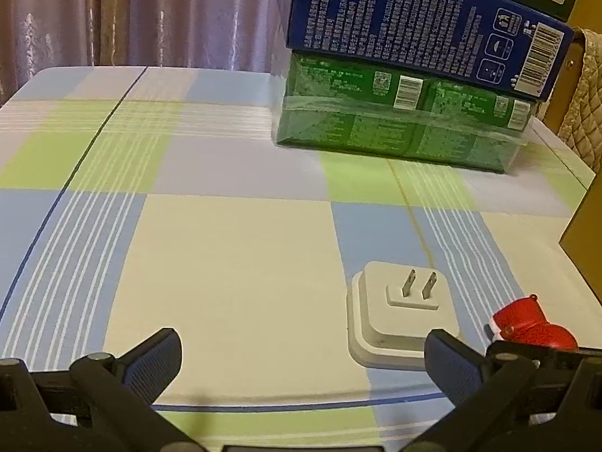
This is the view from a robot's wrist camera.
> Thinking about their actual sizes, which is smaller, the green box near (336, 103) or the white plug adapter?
white plug adapter
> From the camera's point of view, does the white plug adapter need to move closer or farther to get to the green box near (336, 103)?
farther
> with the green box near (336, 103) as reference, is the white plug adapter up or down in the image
down
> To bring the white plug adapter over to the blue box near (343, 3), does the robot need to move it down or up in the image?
up
